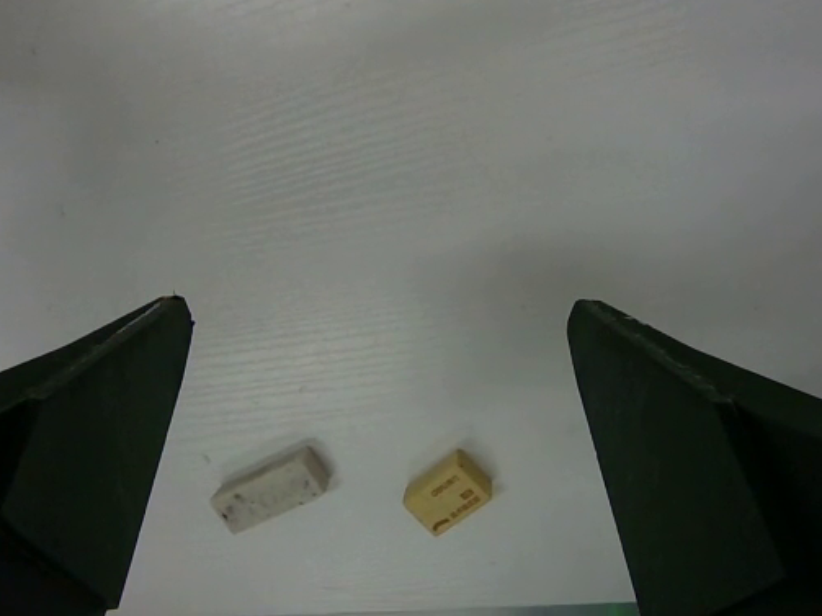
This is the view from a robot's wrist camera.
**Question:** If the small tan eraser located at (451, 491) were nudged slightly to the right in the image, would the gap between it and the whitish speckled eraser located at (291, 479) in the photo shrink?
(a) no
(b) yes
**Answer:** (a)

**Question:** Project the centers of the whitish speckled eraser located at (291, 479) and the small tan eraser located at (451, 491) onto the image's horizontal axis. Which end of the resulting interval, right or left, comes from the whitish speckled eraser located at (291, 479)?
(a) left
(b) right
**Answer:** (a)

